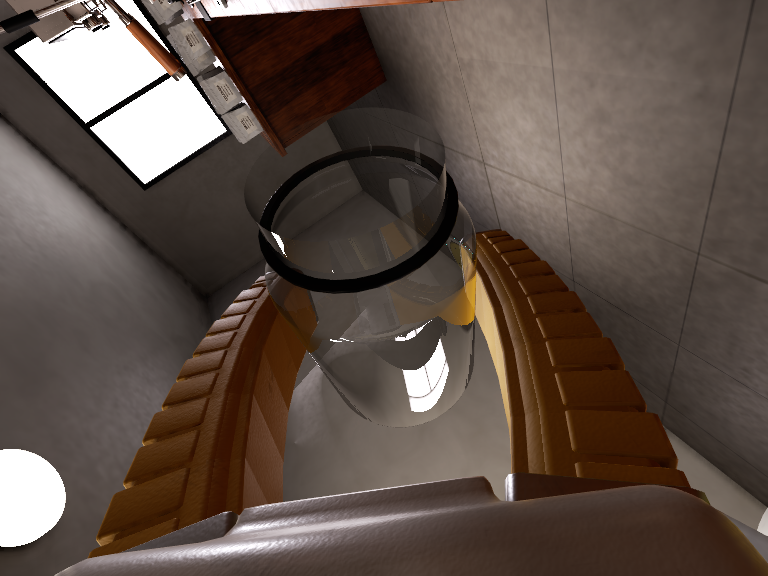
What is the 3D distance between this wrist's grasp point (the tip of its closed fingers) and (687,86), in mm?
1353

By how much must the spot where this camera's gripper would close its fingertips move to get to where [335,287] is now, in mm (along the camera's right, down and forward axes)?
(-13, 1, -71)

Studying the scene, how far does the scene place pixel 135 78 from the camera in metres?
3.926

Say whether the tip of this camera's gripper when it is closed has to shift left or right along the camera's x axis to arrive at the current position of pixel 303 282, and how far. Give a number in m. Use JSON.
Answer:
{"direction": "left", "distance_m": 0.021}

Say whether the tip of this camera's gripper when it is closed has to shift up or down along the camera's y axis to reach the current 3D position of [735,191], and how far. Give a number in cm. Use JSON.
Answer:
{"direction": "up", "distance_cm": 28.0}

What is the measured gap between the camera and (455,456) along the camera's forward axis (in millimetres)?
2746

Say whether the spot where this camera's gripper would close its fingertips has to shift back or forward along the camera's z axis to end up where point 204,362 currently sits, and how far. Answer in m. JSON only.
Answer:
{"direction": "back", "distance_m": 0.060}

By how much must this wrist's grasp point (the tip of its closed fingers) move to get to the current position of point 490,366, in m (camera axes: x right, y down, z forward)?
(0.841, 0.622, 2.918)

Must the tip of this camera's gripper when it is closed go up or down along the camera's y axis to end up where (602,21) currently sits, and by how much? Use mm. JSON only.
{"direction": "up", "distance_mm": 794}

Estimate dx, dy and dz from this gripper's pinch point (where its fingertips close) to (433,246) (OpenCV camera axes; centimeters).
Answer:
(1.2, -0.9, -6.8)

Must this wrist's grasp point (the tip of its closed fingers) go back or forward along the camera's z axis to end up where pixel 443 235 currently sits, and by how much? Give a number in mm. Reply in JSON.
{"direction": "back", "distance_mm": 67}

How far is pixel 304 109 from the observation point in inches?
100.89

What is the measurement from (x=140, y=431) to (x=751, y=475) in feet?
11.357

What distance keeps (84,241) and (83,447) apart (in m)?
2.169

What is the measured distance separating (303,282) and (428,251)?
0.033 m

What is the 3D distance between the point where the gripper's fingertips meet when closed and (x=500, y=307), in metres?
0.068

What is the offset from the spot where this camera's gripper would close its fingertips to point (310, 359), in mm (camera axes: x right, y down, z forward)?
(-736, 717, 3742)

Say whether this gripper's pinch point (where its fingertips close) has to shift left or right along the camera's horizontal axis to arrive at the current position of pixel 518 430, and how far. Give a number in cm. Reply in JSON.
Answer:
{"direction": "right", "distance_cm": 2.3}

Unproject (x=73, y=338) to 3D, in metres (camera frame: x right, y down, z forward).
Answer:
(-2.031, 0.330, 2.555)

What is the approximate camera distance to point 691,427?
83.60 inches
